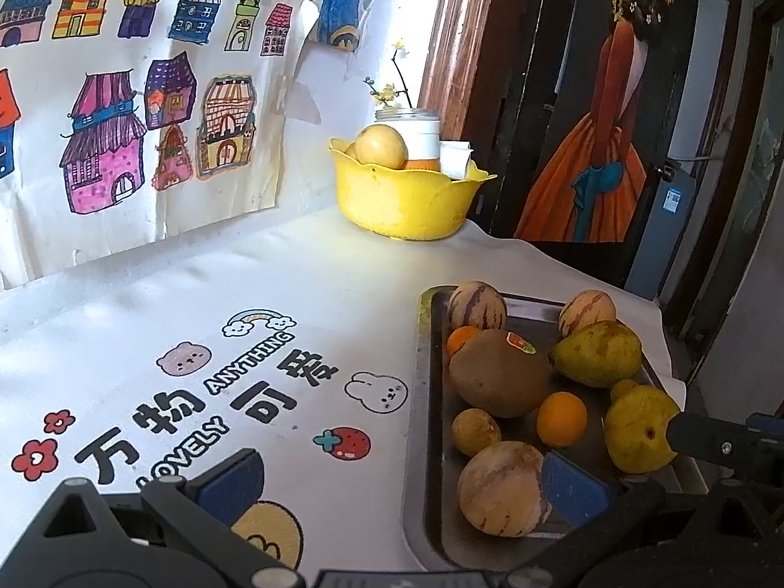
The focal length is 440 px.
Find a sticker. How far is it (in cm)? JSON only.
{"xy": [514, 338], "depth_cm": 27.0}
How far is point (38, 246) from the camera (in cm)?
22.4
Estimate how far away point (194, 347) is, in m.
0.280
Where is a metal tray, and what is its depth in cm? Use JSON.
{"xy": [537, 320], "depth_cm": 40.3}
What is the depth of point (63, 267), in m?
0.247
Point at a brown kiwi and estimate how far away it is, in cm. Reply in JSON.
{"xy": [494, 376], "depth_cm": 25.6}
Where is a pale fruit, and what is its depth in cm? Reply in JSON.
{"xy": [380, 144], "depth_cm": 42.6}
